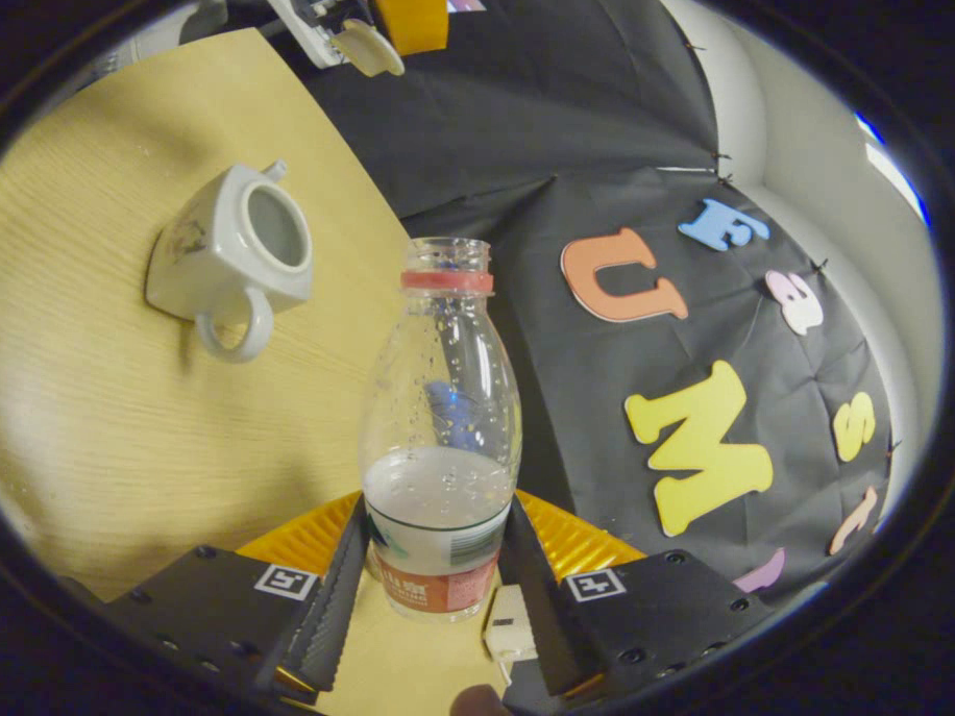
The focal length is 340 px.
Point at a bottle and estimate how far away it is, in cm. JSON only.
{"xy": [438, 438], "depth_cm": 10.1}
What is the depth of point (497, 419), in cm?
10.4
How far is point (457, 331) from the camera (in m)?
0.102
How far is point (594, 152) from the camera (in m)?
0.686
